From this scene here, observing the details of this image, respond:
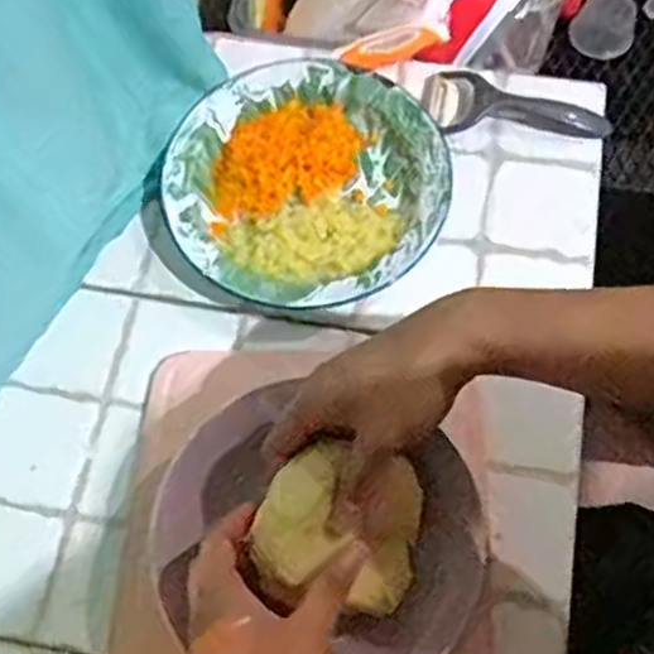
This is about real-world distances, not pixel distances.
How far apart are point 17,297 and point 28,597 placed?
0.654ft

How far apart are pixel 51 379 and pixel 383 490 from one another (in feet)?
0.84

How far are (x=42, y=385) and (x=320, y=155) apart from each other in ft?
0.89

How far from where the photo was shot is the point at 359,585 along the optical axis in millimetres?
514

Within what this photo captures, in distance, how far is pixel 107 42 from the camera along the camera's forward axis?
0.56m

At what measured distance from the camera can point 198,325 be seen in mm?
632

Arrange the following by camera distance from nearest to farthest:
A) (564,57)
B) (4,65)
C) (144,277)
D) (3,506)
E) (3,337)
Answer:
(4,65) < (3,337) < (3,506) < (144,277) < (564,57)

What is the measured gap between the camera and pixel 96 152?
0.59 metres

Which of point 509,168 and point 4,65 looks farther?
point 509,168

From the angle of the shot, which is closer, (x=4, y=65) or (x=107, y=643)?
(x=4, y=65)

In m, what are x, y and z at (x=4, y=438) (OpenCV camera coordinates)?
(-0.226, 0.078, 0.600)

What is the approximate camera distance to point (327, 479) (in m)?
0.50

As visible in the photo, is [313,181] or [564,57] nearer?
[313,181]

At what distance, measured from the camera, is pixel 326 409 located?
50.5 cm

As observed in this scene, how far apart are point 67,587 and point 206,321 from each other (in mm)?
205

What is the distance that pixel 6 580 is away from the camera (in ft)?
1.85

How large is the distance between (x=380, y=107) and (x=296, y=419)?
0.29 m

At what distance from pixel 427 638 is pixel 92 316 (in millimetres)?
325

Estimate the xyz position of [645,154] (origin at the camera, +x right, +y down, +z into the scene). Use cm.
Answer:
(32.6, -17.7, 88.9)

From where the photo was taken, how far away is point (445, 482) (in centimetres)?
54.2

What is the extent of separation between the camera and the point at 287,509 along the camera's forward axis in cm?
50.0

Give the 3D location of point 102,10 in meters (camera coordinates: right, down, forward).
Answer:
(-0.142, -0.200, 0.541)

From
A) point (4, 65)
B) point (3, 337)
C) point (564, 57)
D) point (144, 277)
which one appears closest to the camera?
point (4, 65)
